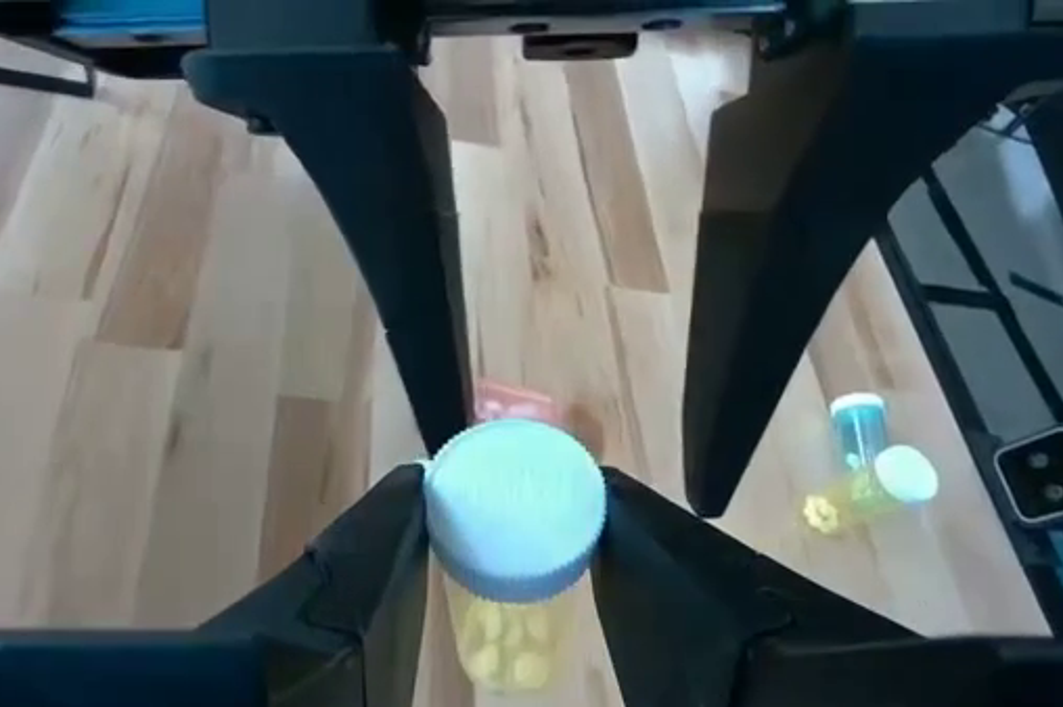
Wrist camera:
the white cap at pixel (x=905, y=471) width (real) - 28 millimeters
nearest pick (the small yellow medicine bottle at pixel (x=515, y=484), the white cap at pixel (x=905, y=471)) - The small yellow medicine bottle
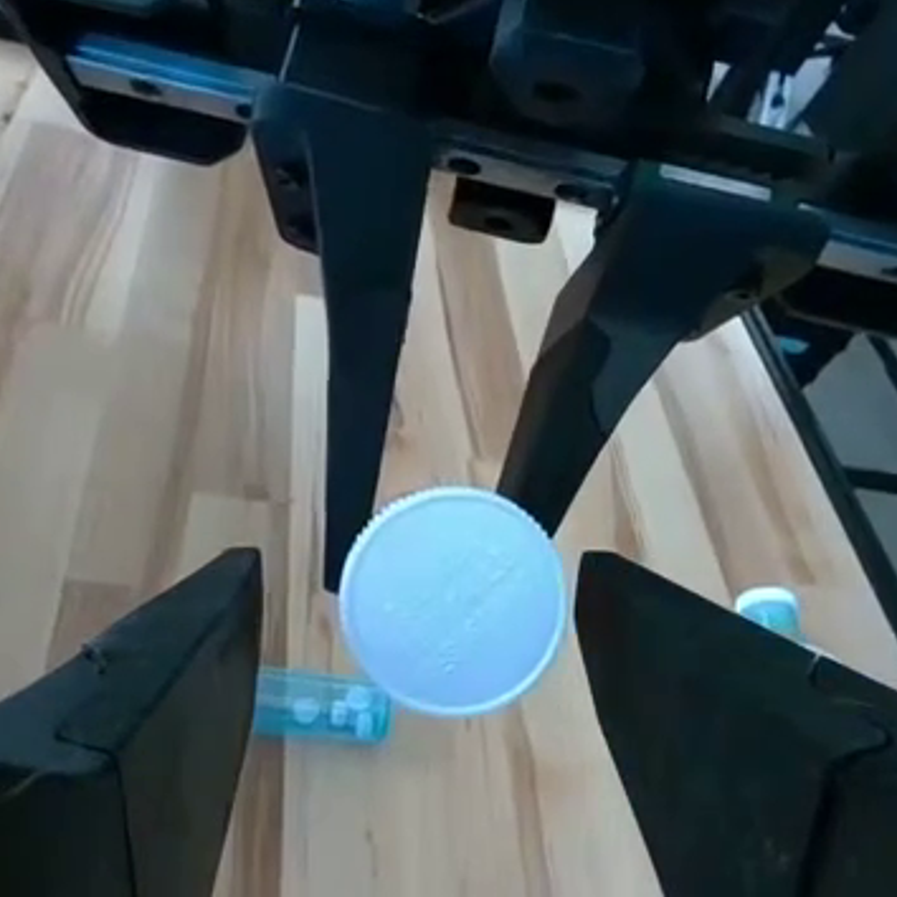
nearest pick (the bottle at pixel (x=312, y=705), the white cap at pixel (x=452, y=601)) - The white cap
